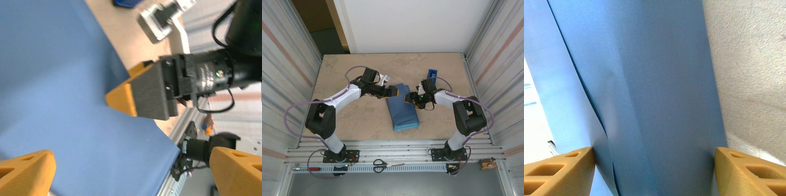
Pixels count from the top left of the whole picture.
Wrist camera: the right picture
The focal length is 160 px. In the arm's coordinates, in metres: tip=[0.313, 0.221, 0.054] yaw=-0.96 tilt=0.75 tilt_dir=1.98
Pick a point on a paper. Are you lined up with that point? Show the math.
Paper: pixel (659, 81)
Going straight down, the gripper lands at: (655, 154)
Offset right in the picture: about 0.004 m
Offset up in the picture: about 0.045 m
Picture right, in the arm's axes = (cos(yaw), sin(yaw)) = (cos(-0.96), sin(-0.96)) = (0.574, -0.819)
Picture up, in the arm's axes = (-sin(yaw), cos(yaw)) = (0.819, 0.574)
Move = offset right * picture right + offset up * picture up = 0.004 * (0.574, -0.819) + 0.045 * (0.819, 0.574) = (0.039, 0.023) m
Target = tip + move = (0.313, 0.221) + (0.039, 0.023) = (0.352, 0.244) m
Distance to move = sqrt(0.039^2 + 0.023^2) = 0.045 m
Lined up (within 0.02 m)? 0.045 >= 0.02, so no
